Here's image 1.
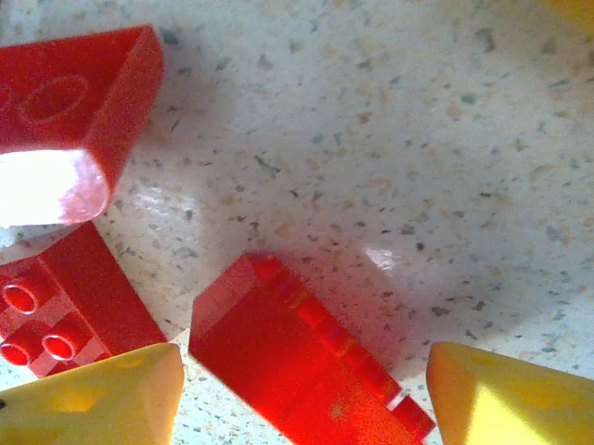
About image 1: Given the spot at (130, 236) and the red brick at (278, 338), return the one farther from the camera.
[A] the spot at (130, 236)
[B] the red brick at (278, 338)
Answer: [A]
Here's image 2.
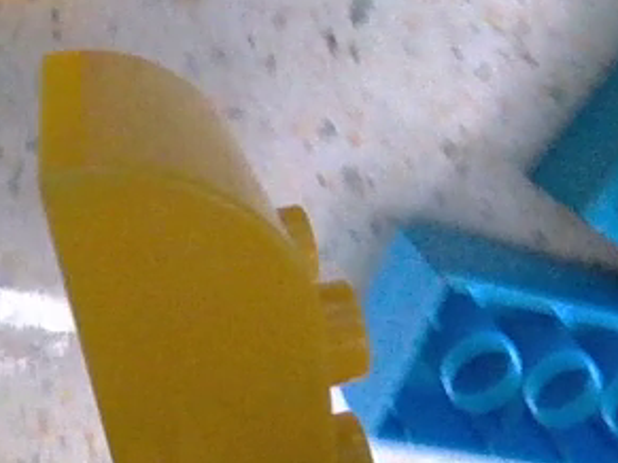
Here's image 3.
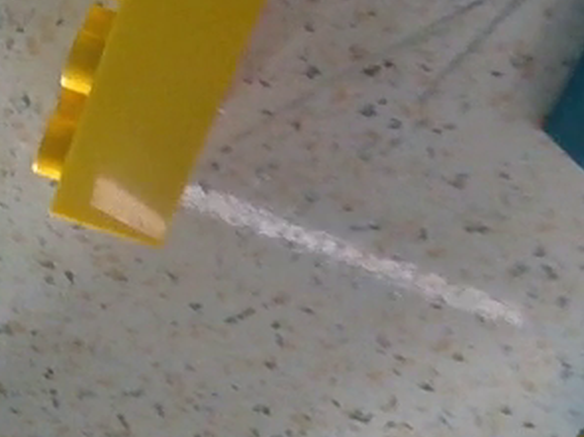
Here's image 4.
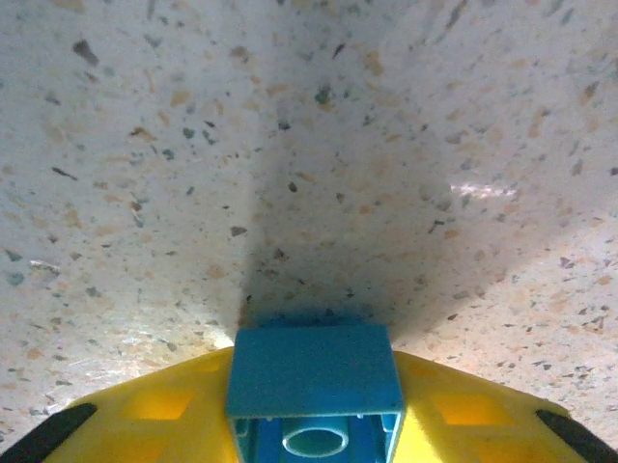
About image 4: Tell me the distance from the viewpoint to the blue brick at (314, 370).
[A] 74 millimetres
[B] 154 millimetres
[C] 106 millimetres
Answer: [A]
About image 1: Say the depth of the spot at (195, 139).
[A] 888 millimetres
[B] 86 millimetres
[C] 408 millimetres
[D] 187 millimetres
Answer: [B]
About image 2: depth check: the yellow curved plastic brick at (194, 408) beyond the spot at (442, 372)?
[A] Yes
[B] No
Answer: [B]
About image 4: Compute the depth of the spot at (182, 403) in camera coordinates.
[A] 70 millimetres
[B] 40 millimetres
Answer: [A]
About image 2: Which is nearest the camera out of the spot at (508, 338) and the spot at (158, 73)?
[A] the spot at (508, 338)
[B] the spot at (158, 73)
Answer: [B]
